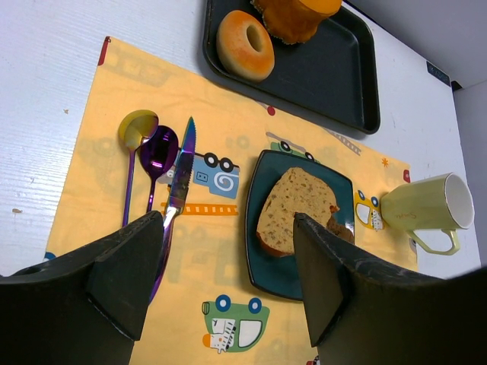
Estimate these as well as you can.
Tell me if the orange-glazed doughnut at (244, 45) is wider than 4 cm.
Yes
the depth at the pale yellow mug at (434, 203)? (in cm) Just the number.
42.0
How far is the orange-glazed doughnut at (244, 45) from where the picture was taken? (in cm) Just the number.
37.6
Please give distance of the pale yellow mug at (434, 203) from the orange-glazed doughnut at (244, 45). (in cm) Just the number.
34.1
